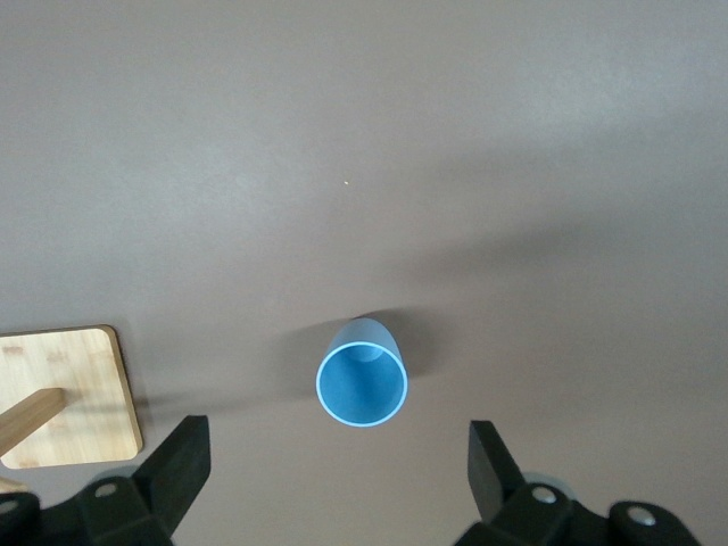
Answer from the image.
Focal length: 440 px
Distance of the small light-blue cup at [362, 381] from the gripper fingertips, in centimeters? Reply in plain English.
The straight-line distance between the gripper tips and the small light-blue cup at [362, 381] is 29.1 centimeters.
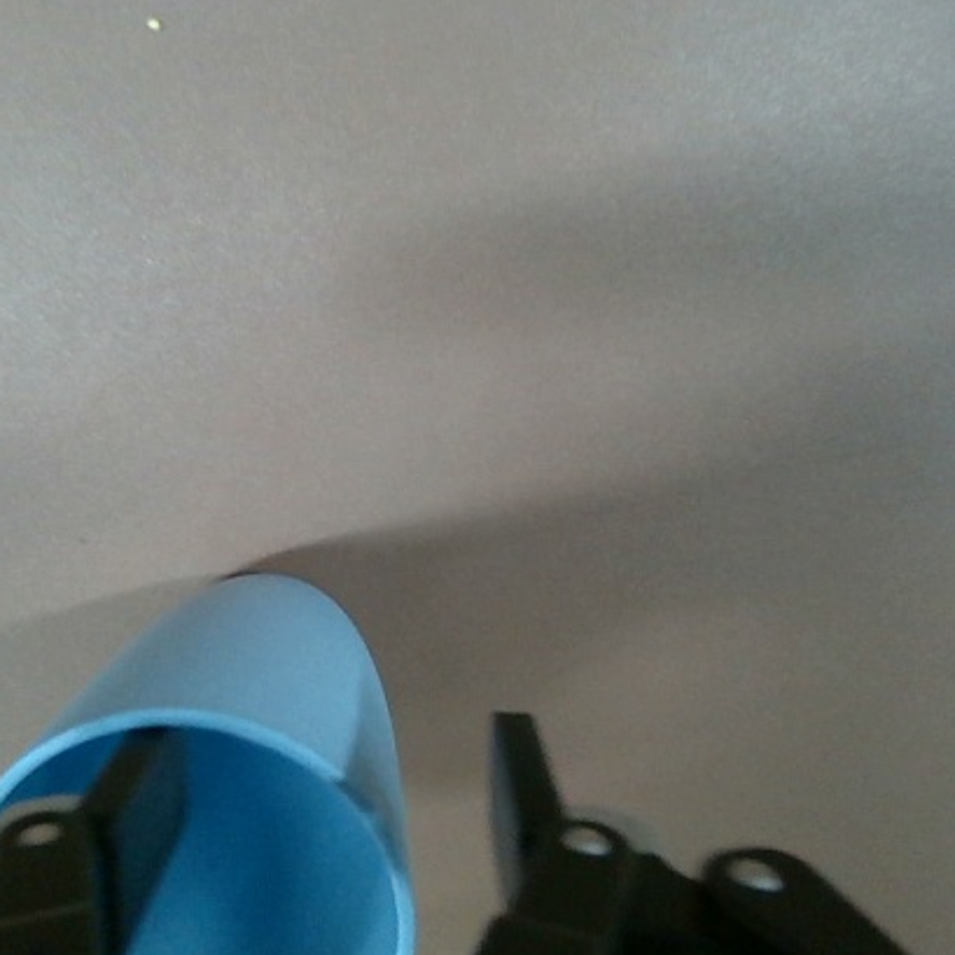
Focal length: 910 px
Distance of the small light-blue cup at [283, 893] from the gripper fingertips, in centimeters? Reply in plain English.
The straight-line distance between the gripper tips and the small light-blue cup at [283, 893] is 5.5 centimeters.
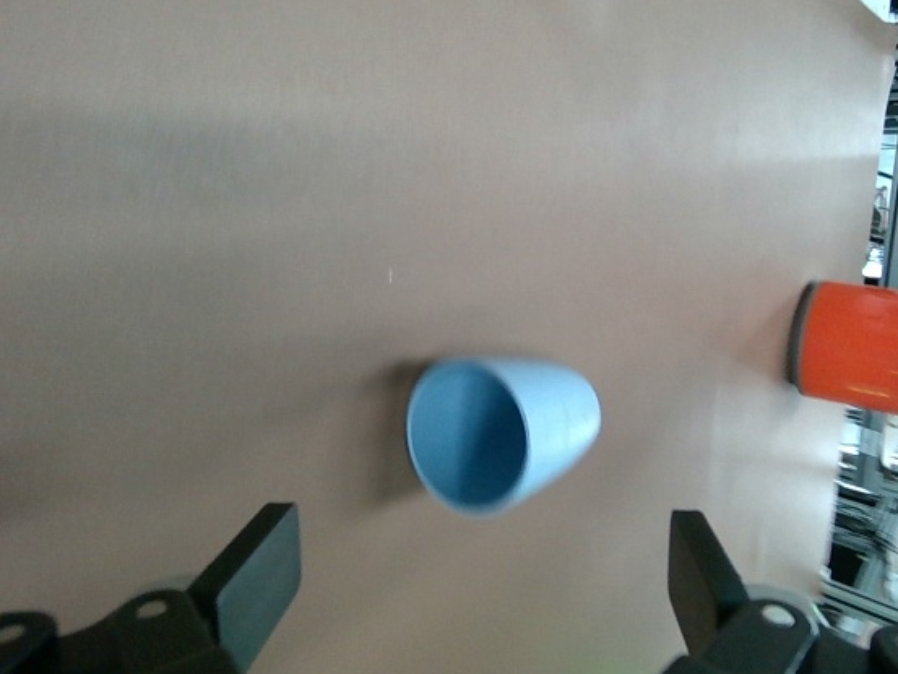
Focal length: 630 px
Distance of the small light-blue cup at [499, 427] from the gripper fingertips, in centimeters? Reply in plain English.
The straight-line distance between the gripper tips and the small light-blue cup at [499, 427] is 21.0 centimeters.
